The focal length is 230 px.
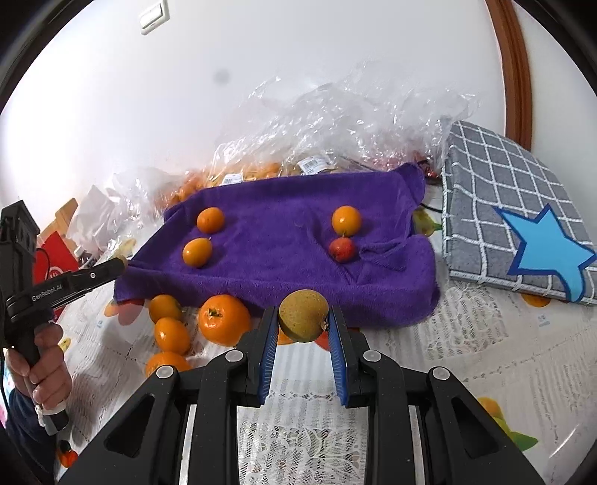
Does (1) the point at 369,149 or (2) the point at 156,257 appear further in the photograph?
(1) the point at 369,149

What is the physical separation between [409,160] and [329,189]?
129 millimetres

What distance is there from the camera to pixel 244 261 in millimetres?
249

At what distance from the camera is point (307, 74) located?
360mm

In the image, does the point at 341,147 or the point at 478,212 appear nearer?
the point at 478,212

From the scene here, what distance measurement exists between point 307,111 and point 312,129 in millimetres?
47

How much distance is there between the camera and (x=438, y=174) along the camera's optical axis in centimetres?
27.1

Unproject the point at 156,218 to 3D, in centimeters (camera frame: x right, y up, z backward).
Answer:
(-29.6, 7.3, -39.4)

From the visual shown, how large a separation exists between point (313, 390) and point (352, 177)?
0.260 metres

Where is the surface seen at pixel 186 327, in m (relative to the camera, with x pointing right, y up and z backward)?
(-0.113, -0.071, -0.196)

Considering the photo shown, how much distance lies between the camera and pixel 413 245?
176mm

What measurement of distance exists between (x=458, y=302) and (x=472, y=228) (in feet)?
0.286

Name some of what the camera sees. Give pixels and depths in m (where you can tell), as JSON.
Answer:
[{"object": "small red fruit", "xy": [342, 249], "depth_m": 0.207}, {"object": "lace cloth", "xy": [466, 336]}, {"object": "blue star", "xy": [522, 220]}, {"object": "red packet", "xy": [56, 261]}, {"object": "towel", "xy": [291, 246], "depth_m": 0.251}]

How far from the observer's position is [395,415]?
4.6 centimetres

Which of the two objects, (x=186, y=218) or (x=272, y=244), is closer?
(x=272, y=244)

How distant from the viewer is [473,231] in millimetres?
185

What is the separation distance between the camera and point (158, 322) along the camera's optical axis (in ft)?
0.551

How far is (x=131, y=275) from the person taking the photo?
8.87 inches
